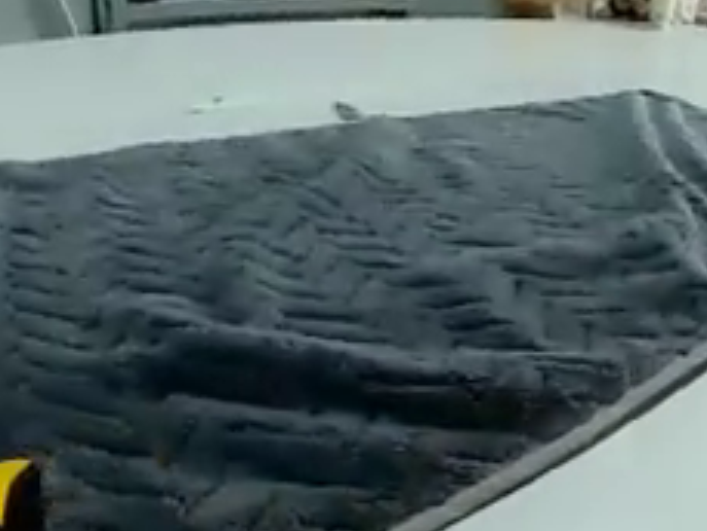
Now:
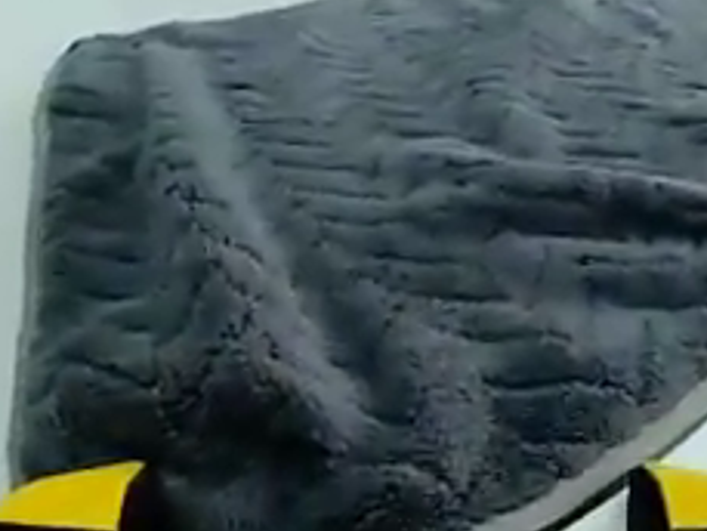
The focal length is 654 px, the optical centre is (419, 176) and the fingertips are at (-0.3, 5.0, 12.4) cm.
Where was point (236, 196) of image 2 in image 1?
out of view
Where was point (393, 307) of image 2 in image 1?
[47, 450]
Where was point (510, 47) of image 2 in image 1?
[280, 204]
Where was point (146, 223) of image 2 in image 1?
out of view
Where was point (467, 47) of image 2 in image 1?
[245, 202]
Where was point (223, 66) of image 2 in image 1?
[25, 208]
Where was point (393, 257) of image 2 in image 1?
[68, 405]
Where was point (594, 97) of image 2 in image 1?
[344, 256]
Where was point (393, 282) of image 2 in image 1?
[57, 427]
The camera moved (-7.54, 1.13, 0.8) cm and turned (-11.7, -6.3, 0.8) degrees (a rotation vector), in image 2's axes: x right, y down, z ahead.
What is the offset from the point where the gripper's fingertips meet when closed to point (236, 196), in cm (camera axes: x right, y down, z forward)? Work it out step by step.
Same point in image 1: out of view, so can't triangulate
Depth ≈ 18.4 cm
Right of the camera ≈ -5.3 cm
Down from the camera ≈ 0.6 cm
Offset = (right, down, depth) - fingertips = (-5.3, 0.6, 18.4) - (-0.3, 5.0, 12.4) = (-5.0, -4.4, 6.0) cm
Between the fingers? no
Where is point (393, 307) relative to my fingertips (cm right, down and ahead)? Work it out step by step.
Same point in image 1: (47, 450)
Lens distortion: too large to triangulate
Depth ≈ 15.9 cm
Right of the camera = (x - centre x) · depth / focal length = (393 - 419) · 15.9 / 654 = -0.6 cm
Down from the camera = (y - centre y) · depth / focal length = (307 - 176) · 15.9 / 654 = 3.2 cm
Offset = (right, down, depth) - fingertips = (-0.6, 3.2, 15.9) - (-0.3, 5.0, 12.4) = (-0.3, -1.8, 3.5) cm
Between the fingers? no
